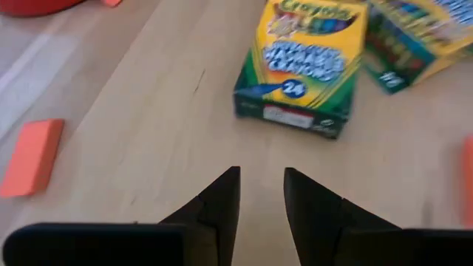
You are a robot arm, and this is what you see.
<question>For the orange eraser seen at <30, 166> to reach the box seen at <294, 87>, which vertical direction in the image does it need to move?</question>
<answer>up</answer>
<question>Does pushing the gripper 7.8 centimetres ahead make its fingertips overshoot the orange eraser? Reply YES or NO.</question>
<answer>YES</answer>
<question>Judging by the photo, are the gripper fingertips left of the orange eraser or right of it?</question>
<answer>right</answer>
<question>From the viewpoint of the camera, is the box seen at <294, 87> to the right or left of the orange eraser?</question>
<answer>right</answer>
